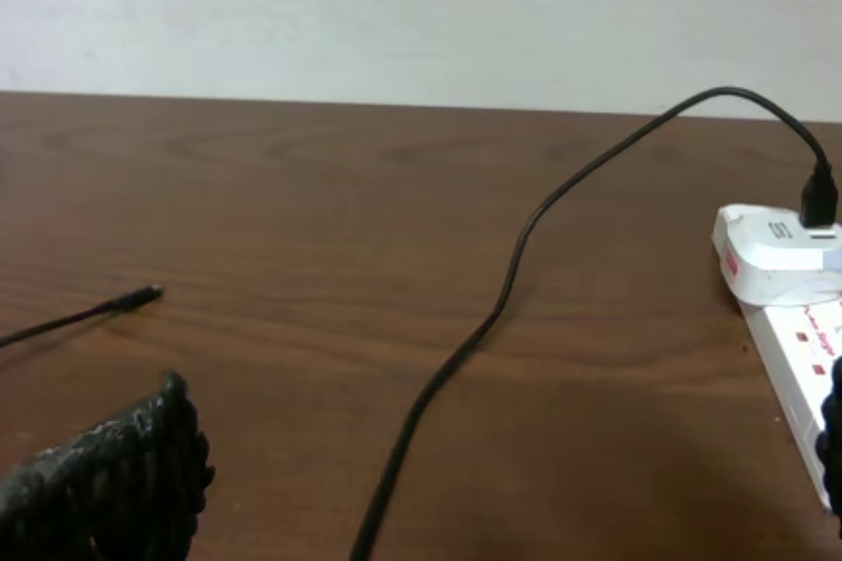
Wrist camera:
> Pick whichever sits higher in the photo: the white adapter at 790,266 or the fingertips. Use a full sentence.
In the photo, the white adapter at 790,266 appears higher than the fingertips.
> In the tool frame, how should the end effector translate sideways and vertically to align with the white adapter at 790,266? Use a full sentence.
Aligning the claw with the white adapter at 790,266 in gripper coordinates takes 149 mm to the right and 90 mm down.
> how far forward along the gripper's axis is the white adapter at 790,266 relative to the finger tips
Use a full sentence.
Projected onto the approach axis, the distance from the fingertips to the white adapter at 790,266 comes to 211 mm.
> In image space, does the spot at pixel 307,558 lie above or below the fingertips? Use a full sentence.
The spot at pixel 307,558 appears below the fingertips in the picture.
